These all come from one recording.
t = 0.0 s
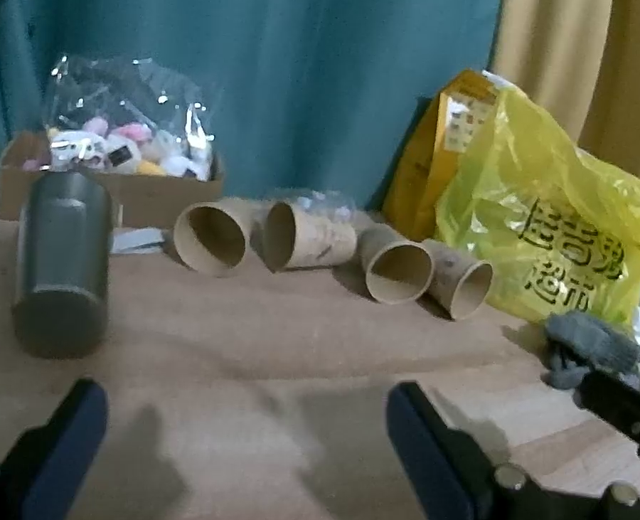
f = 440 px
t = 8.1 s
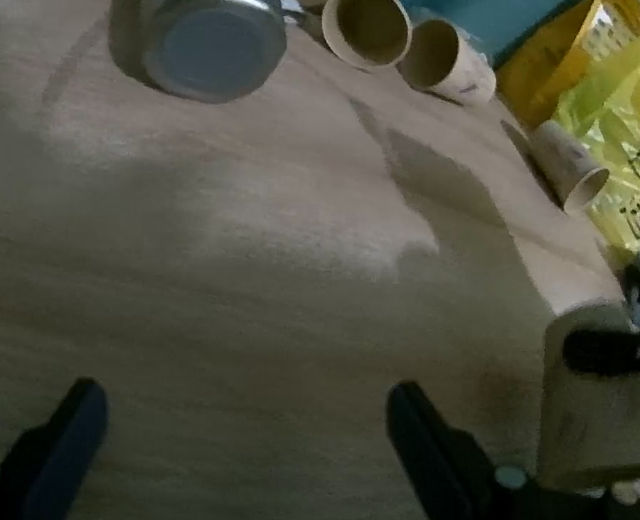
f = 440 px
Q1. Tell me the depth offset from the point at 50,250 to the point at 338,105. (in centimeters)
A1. 15.3 cm

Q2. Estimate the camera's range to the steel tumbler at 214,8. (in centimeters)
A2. 16.5 cm

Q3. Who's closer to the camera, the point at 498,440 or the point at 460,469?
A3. the point at 460,469

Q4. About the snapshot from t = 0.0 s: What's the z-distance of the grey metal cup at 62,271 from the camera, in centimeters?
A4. 24.6 cm

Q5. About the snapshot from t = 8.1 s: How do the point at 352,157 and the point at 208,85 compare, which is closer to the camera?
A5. the point at 208,85

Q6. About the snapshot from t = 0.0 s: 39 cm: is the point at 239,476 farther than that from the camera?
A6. no

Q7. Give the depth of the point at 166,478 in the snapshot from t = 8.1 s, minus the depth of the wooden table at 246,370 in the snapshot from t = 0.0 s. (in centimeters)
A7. -20.3 cm

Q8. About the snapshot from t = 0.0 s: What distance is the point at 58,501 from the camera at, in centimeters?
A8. 6.7 cm

